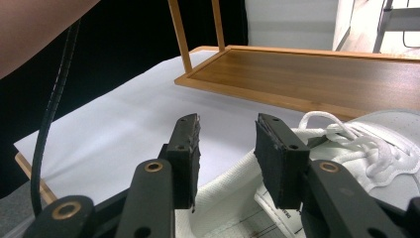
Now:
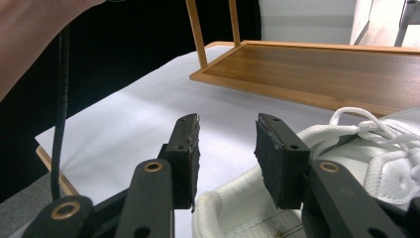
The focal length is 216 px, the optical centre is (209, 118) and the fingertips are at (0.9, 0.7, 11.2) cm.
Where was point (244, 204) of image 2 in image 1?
[220, 206]
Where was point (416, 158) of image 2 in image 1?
[374, 157]
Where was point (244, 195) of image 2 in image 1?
[219, 197]
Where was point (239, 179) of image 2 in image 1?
[213, 182]
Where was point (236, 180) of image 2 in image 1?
[211, 183]
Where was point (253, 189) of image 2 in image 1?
[228, 191]
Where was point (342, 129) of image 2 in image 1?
[309, 132]
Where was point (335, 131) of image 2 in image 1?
[303, 134]
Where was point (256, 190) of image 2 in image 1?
[231, 192]
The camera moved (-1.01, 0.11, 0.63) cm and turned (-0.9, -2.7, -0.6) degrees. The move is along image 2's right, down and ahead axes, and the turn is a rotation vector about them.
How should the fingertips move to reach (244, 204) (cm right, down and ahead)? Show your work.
Same point in image 1: (220, 206)
Lens distortion: small
With the camera's turn undone = (220, 206) rotated by (0.9, 2.7, 0.6) degrees = (229, 203)
Disparity in x = 229 − 244 = -15 px
Pixels from centre = 229 − 209 = 20 px
Depth = (focal length × move right − pixels from centre × move ahead) ÷ disparity = (216 × (-1.01) − 20 × 0.63) ÷ (-15) = (-218.16 − 12.6) ÷ (-15) = -230.76 ÷ (-15) = 15.4 cm
Right of the camera = (x − centre x) × depth ÷ focal length = (244 − 209) × 15.4 ÷ 216 = 2.5 cm
Down from the camera = (y − centre y) × depth ÷ focal length = (204 − 118) × 15.4 ÷ 216 = 6.1 cm
Offset = (right, down, depth) − fingertips = (2.5, 6.1, 15.4) − (0.9, 0.7, 11.2) = (1.6, 5.4, 4.2) cm
Between the fingers? no
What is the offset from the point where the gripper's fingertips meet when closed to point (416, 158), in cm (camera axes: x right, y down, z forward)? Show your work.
Same point in image 1: (374, 157)
Lens distortion: small
With the camera's turn undone = (374, 157) rotated by (0.9, 2.7, 0.6) degrees = (390, 157)
Disparity in x = 390 − 416 = -26 px
Pixels from centre = 390 − 209 = 181 px
Depth = (focal length × move right − pixels from centre × move ahead) ÷ disparity = (216 × (-1.01) − 181 × 0.63) ÷ (-26) = (-218.16 − 114.03) ÷ (-26) = -332.19 ÷ (-26) = 12.8 cm
Right of the camera = (x − centre x) × depth ÷ focal length = (416 − 209) × 12.8 ÷ 216 = 12.3 cm
Down from the camera = (y − centre y) × depth ÷ focal length = (158 − 118) × 12.8 ÷ 216 = 2.4 cm
Offset = (right, down, depth) − fingertips = (12.3, 2.4, 12.8) − (0.9, 0.7, 11.2) = (11.4, 1.7, 1.6) cm
Between the fingers? no
